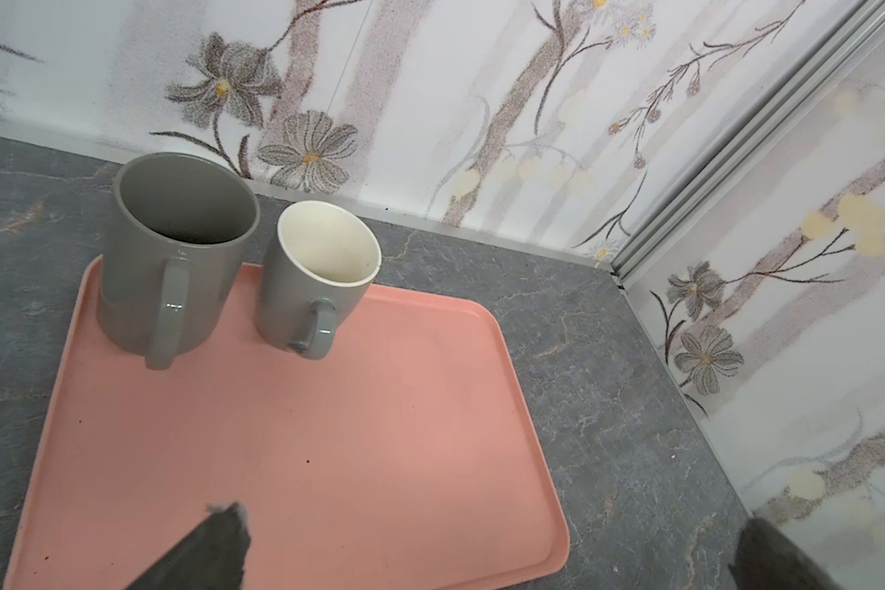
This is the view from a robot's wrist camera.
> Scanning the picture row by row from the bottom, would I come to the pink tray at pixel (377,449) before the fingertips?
no
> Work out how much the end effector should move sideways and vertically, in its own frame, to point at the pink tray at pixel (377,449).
left by 8.7 cm, down by 22.3 cm
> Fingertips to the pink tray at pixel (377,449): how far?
around 33.3 cm
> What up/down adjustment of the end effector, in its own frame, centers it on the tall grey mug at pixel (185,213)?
down by 4.3 cm
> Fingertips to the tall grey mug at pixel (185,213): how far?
around 34.0 cm
